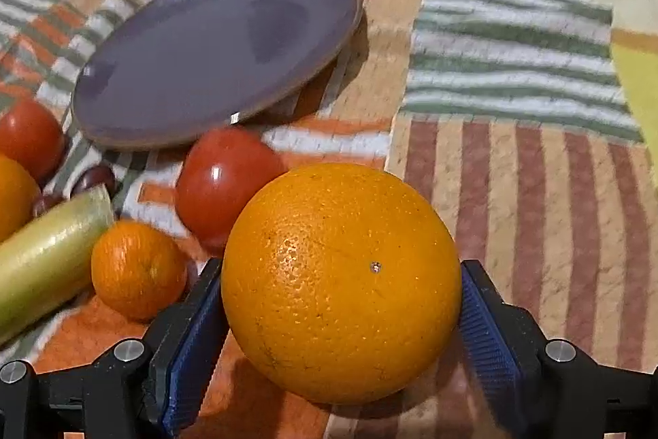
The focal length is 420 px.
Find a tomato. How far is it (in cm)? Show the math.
Location: (226, 167)
Opposite edges: (185, 226), (255, 137)
Size in the image = √((255 - 185)² + (226 - 137)²) = 113 px
Real size ≈ 4.2 cm
Depth = focal length · real size / size in the image = 420 · 4.2 / 113 = 15.6 cm
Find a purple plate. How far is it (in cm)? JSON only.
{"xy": [237, 38], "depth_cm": 25.5}
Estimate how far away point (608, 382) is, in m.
0.063
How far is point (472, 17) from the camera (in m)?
0.233
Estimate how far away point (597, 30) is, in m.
0.217
